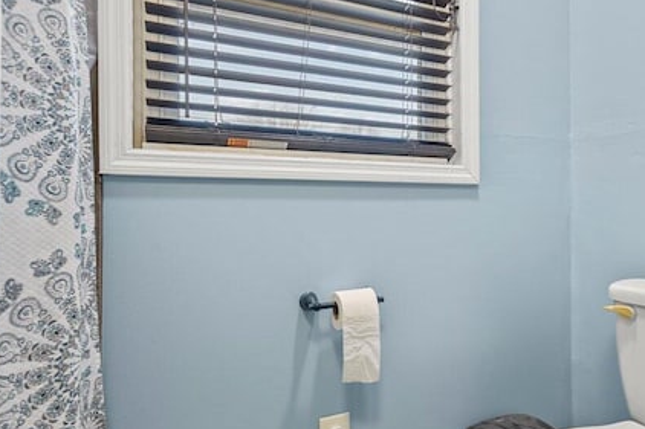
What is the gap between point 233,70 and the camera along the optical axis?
111cm

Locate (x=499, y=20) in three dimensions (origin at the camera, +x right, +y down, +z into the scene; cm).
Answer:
(51, -56, 132)

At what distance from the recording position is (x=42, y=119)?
0.71m

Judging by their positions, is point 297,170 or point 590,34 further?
point 590,34

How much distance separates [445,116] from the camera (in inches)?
51.5

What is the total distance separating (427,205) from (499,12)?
2.00ft

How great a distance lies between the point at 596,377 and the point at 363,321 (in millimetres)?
803

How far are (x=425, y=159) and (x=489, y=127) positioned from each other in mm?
214

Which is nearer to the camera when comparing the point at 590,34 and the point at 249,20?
the point at 249,20

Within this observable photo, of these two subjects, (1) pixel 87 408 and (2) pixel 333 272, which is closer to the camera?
(1) pixel 87 408

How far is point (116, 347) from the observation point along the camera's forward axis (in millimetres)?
998

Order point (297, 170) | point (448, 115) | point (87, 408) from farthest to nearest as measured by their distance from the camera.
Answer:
point (448, 115) > point (297, 170) > point (87, 408)

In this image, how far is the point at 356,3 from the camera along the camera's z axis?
121 centimetres

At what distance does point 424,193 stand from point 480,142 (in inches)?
9.3

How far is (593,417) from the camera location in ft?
4.36

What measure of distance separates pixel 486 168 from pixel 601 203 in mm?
366

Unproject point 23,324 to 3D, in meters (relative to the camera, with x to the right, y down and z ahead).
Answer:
(-0.40, 0.15, 0.68)

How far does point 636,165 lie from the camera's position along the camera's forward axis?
3.96 feet

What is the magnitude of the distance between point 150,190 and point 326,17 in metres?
0.60

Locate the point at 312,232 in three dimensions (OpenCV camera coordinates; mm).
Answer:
(-19, 43, 1130)

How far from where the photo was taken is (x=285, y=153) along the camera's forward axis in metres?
1.13

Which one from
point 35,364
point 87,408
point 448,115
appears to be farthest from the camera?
point 448,115

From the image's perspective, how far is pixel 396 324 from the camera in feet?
3.95
